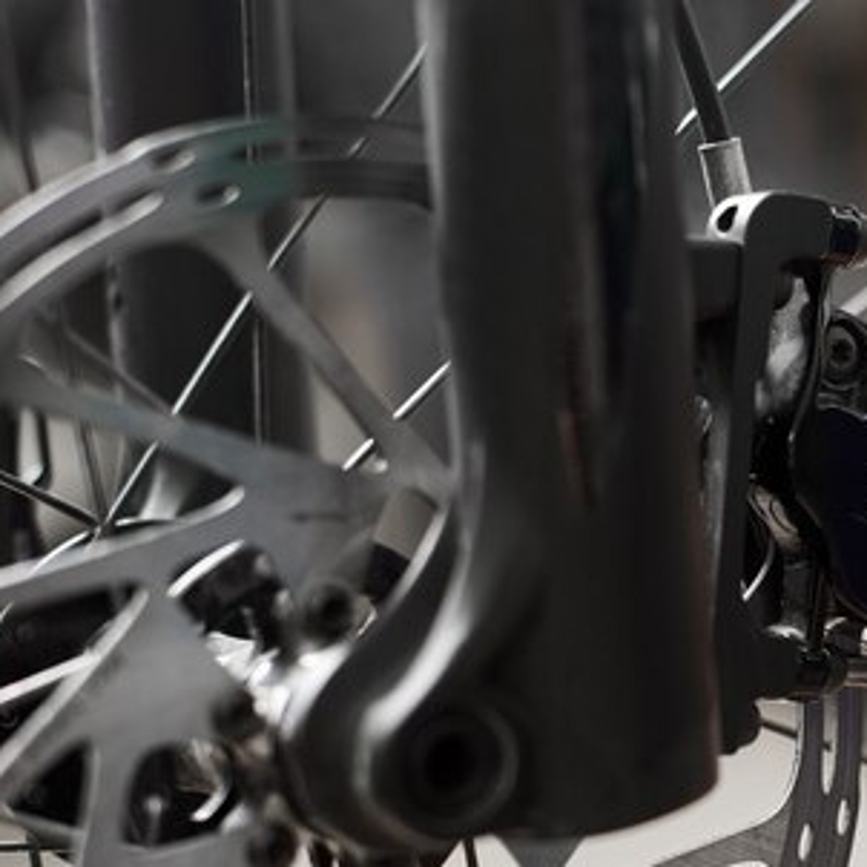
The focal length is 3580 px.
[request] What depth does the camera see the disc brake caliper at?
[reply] 60.6 cm
